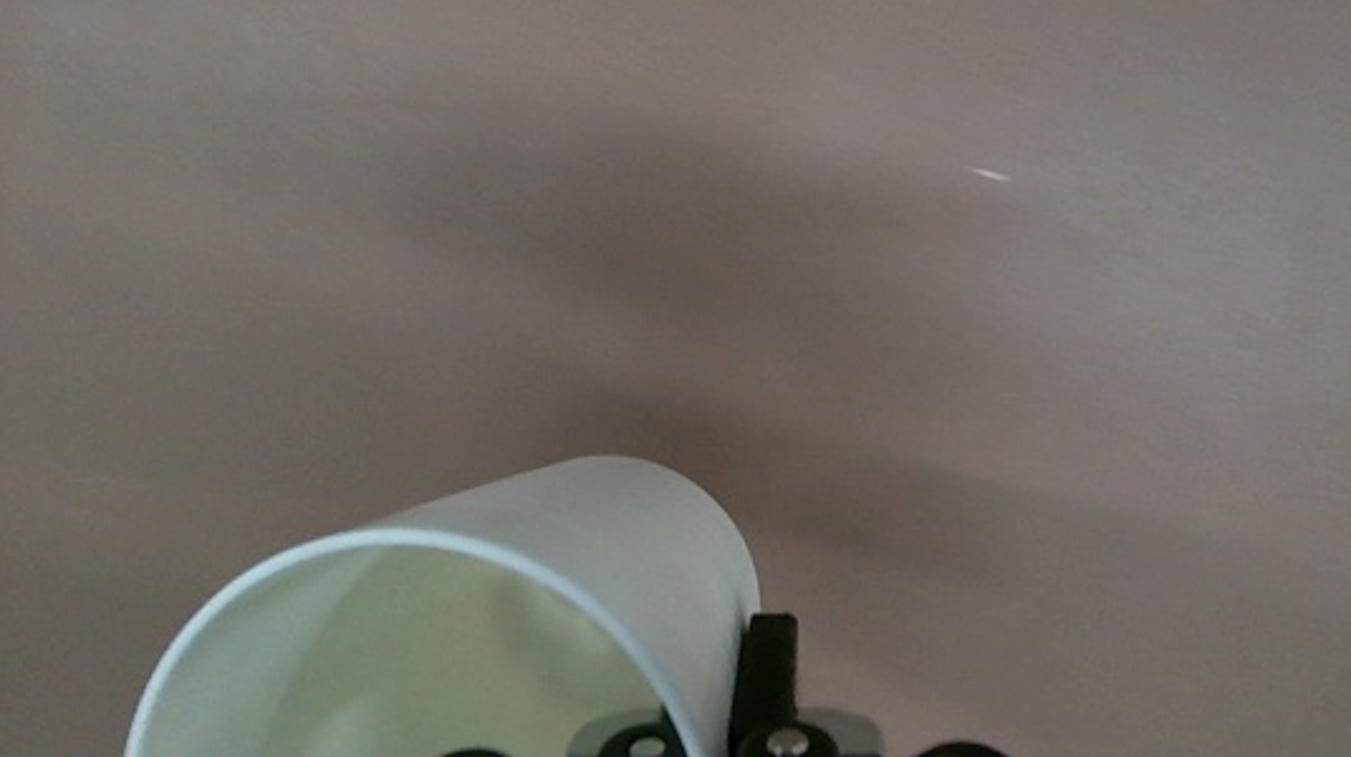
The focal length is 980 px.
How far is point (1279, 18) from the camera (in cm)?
24.3
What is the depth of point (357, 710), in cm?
15.6
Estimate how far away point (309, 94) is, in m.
0.270
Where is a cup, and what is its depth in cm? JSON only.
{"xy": [526, 609], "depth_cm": 19.9}
